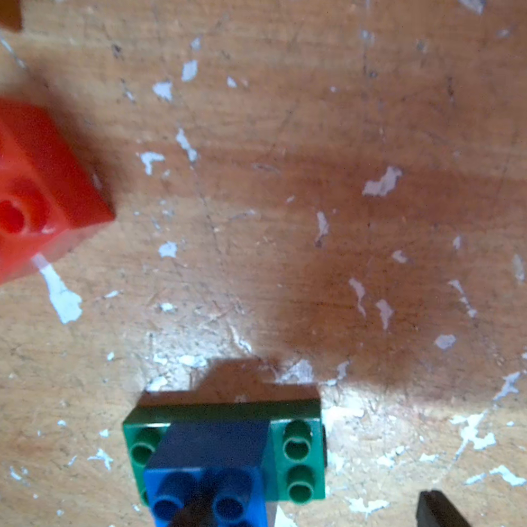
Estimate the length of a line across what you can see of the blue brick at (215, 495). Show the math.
True span ≈ 3.2 cm
Edges: (147, 497), (264, 495)
Span in pixels = √((264 − 147)² + (497 − 495)²) = 117 px
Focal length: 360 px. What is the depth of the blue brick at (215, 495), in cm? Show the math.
Distance = focal length × true span / span in pixels = 360 × 3.2 / 117 = 9.8 cm
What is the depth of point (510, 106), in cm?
9.3
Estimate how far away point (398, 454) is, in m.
0.127
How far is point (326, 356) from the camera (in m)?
0.115
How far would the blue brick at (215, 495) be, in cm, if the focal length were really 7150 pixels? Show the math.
Distance = focal length × true span / span in pixels = 7150 × 3.2 / 117 = 195.6 cm
